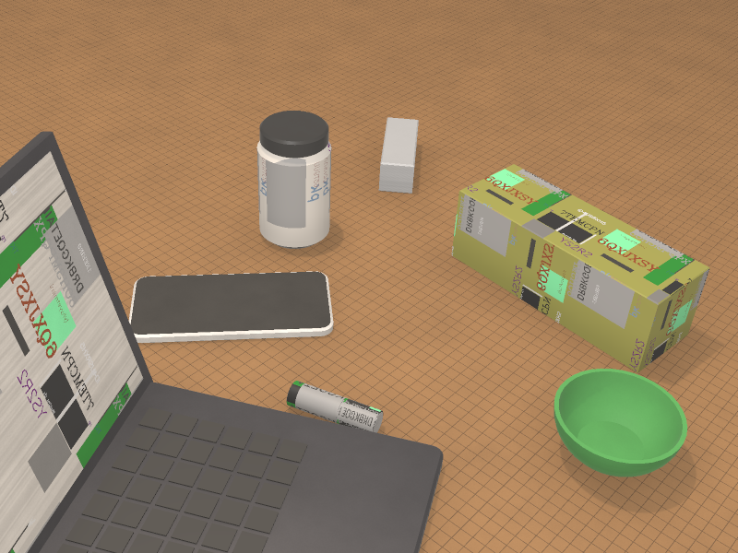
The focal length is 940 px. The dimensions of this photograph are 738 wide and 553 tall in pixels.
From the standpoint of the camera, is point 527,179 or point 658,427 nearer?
point 658,427

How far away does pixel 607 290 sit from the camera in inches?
26.97

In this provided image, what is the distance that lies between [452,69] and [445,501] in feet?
2.092

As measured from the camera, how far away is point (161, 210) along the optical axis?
83.8 centimetres

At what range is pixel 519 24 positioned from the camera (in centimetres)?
121.6

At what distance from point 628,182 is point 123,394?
536mm

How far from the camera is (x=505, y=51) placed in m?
1.147

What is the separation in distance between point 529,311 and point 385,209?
18.0 cm

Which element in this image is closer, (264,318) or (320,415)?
(320,415)

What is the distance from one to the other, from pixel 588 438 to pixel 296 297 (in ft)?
0.809

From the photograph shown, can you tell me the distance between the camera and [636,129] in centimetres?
100.0

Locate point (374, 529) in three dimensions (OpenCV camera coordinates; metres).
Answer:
(0.004, 0.151, 0.558)

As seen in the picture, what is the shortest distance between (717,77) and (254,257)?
0.643 meters

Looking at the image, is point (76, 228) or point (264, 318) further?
point (264, 318)

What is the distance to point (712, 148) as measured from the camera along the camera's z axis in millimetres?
974

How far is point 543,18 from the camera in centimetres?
123.4

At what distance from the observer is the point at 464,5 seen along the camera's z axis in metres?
1.260

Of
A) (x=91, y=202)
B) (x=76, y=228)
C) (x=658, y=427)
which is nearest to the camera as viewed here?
(x=76, y=228)

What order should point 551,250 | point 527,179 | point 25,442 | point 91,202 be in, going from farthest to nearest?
point 91,202, point 527,179, point 551,250, point 25,442

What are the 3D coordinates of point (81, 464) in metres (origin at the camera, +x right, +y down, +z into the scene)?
(-0.175, 0.115, 0.572)

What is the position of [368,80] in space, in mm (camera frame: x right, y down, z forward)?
(-1, -223, 1065)

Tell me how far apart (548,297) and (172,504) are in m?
0.332

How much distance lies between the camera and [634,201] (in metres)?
0.886
